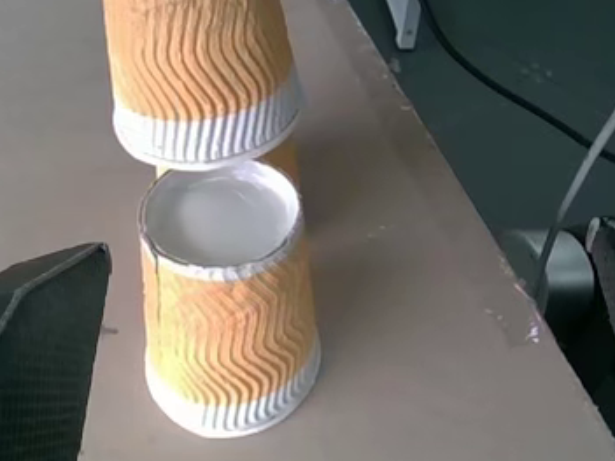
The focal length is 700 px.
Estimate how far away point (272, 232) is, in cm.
22.1
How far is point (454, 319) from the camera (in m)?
0.289
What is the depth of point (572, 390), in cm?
26.6
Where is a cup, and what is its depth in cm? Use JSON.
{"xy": [230, 353], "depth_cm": 23.1}
